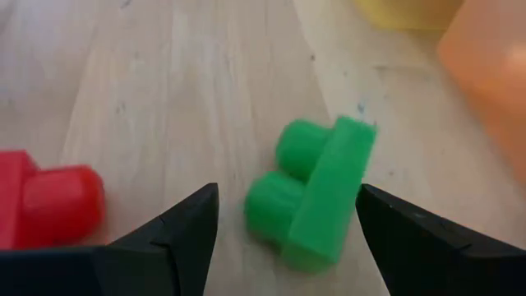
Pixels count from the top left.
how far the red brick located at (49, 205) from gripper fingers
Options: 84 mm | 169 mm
84 mm

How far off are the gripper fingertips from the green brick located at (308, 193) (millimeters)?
12 mm

